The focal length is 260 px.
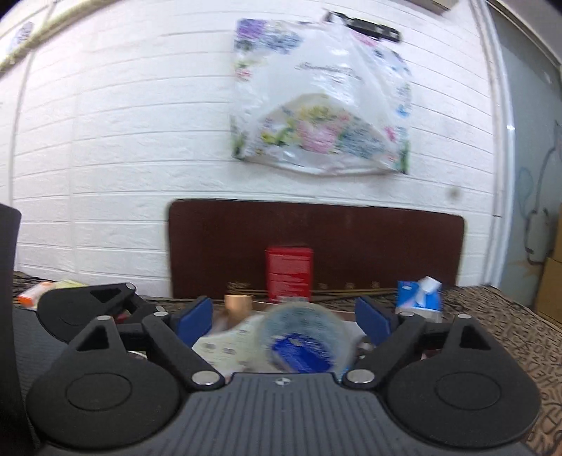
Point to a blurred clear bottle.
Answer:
[303, 342]

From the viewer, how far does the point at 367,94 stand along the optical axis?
486mm

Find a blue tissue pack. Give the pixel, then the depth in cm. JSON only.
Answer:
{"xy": [417, 298], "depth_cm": 43.3}

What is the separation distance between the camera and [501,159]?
0.566 m

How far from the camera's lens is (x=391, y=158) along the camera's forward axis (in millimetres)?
525

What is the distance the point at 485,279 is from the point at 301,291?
0.606 meters

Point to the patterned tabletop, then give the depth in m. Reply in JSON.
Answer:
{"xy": [498, 308], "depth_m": 0.456}

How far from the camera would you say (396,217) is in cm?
57.2

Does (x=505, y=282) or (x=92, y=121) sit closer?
(x=92, y=121)

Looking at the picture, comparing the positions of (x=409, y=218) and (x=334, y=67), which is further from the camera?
(x=409, y=218)

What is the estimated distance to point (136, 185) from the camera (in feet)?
1.692

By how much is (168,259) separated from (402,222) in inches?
21.37

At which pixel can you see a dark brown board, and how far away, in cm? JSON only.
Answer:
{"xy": [351, 238], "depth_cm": 57.2}

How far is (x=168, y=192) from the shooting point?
52.9 centimetres

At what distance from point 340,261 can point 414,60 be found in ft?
1.871

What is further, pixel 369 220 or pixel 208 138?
pixel 369 220

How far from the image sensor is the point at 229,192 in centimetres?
54.4

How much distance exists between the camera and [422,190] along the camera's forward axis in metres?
0.583

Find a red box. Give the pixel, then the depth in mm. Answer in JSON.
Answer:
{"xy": [289, 273], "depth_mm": 531}

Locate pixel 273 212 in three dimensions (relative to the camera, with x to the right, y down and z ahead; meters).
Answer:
(-0.022, -0.057, 0.547)

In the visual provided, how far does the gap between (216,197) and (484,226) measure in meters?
0.753

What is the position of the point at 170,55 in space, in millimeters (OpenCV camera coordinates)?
(-266, -431, 460)
